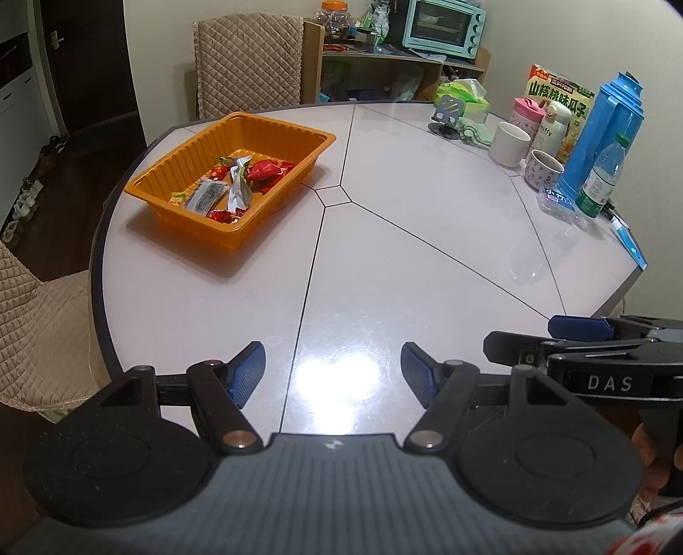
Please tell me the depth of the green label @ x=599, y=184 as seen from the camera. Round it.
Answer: about 45 centimeters
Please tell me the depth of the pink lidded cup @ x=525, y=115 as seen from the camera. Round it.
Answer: about 61 centimeters
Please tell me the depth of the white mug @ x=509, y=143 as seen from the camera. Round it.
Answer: about 59 centimeters
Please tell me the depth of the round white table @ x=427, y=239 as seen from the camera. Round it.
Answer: about 45 centimeters
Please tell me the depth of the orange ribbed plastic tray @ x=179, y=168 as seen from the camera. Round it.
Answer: about 44 centimeters
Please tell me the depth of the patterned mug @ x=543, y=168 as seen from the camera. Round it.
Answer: about 54 centimeters
